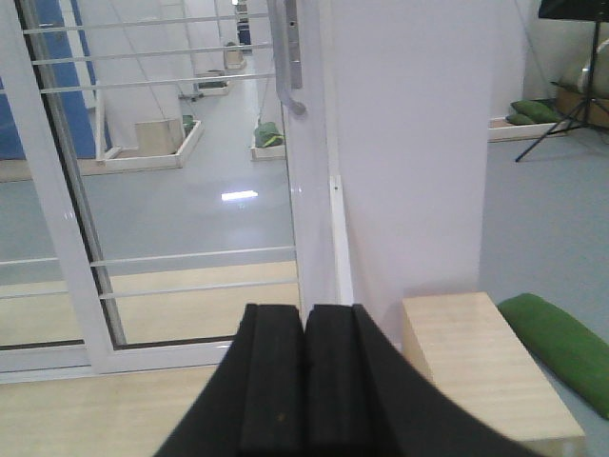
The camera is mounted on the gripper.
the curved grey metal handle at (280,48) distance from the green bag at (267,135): 9 in.
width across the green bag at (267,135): 3 in.
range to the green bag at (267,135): 48 in.
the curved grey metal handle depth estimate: 43 in.
